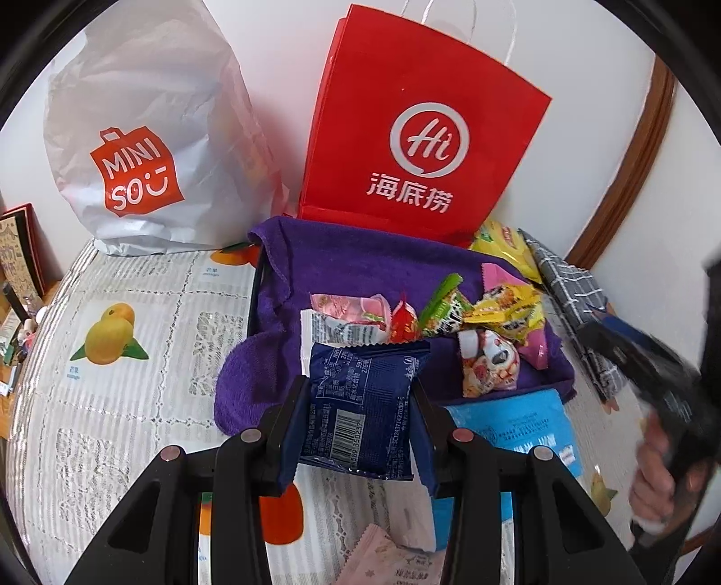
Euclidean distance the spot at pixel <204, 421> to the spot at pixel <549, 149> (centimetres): 62.7
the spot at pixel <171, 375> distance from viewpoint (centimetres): 17.2
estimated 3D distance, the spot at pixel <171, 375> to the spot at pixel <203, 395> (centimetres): 3.2
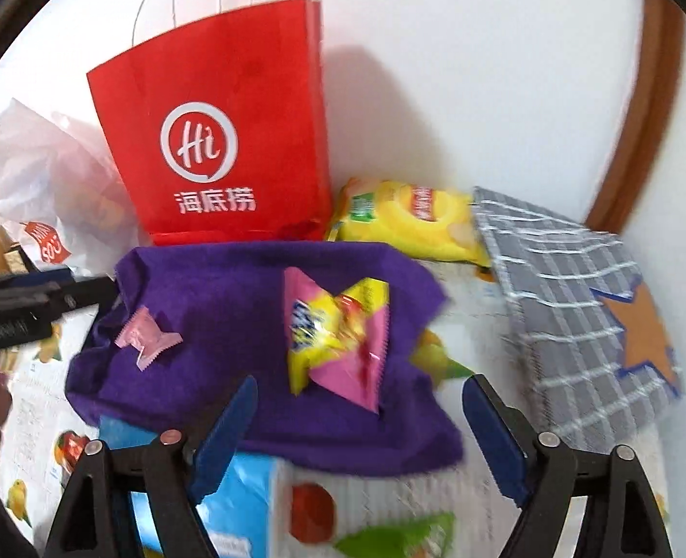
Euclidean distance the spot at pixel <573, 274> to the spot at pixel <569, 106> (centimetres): 24.1
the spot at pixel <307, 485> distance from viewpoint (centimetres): 18.4
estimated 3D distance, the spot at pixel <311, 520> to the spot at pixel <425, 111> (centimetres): 43.4
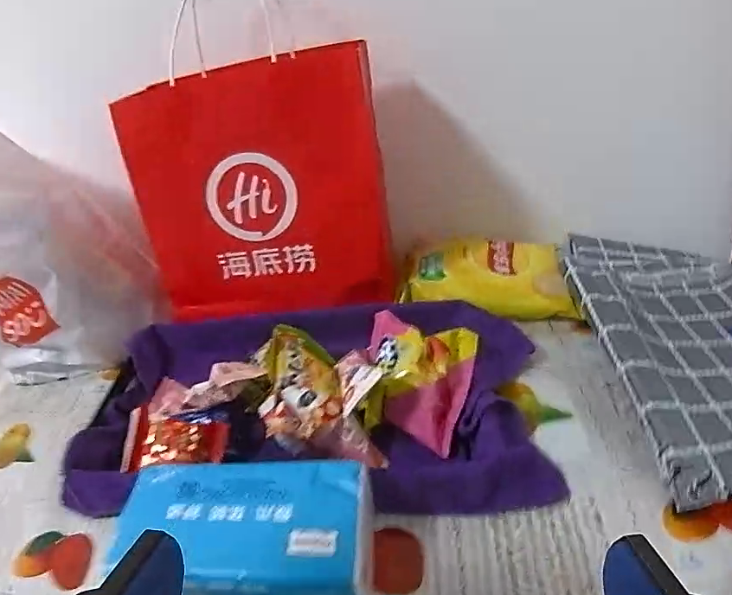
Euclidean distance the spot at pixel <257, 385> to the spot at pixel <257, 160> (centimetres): 19.1
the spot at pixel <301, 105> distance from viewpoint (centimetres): 41.6
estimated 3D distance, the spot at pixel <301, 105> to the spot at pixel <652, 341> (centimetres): 35.4
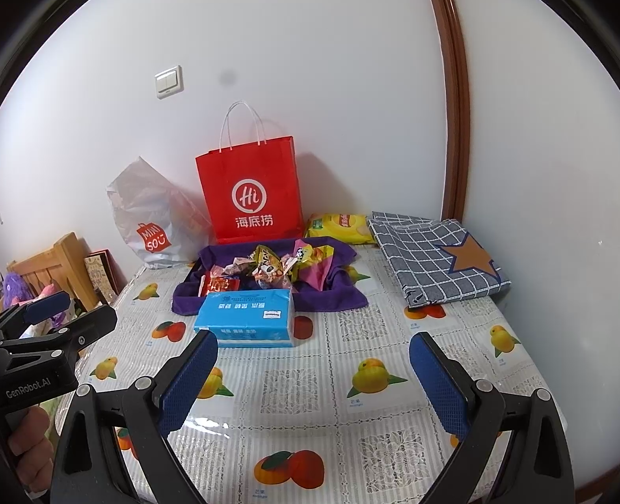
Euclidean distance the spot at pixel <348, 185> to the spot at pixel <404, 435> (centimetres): 60.8
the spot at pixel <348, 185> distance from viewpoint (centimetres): 66.4
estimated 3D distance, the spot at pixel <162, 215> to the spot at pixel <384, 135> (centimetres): 61.1
